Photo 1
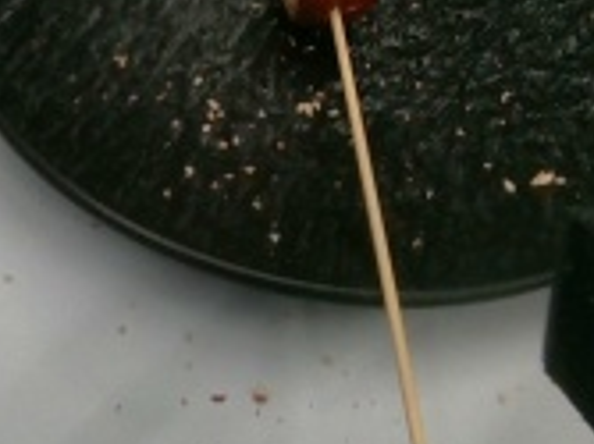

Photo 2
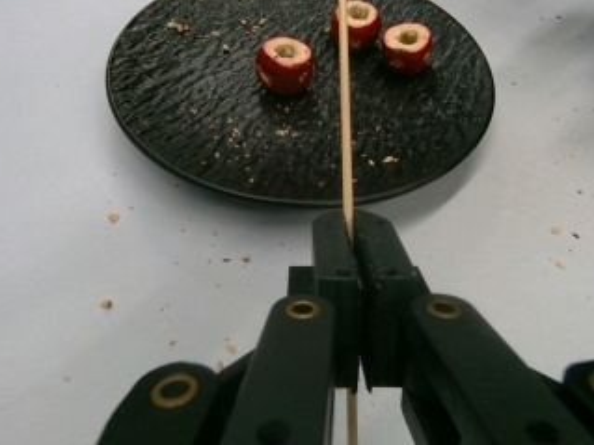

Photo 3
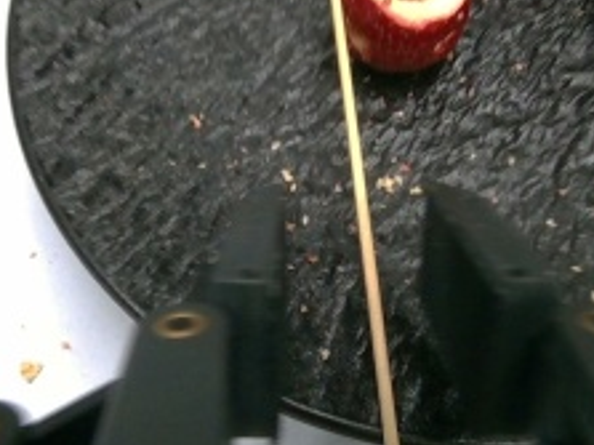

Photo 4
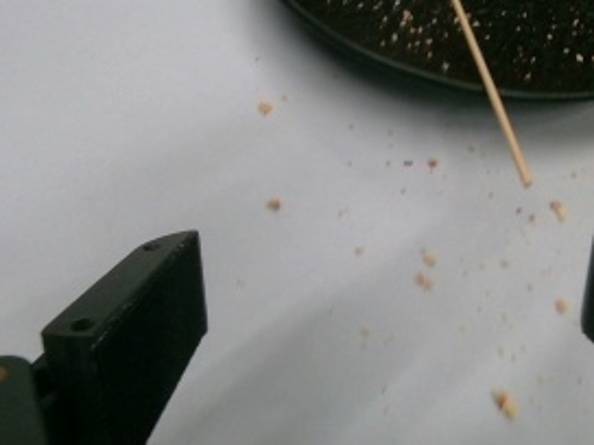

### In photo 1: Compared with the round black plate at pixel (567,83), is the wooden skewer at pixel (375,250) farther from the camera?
nope

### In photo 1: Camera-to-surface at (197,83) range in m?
0.185

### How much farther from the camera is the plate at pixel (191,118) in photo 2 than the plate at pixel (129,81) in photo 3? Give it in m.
0.071

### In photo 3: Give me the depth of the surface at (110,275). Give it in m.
0.112

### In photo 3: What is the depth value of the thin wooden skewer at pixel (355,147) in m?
0.134

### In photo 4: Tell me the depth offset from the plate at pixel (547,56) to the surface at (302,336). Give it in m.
-0.037

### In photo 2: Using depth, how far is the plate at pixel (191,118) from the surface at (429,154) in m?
0.119

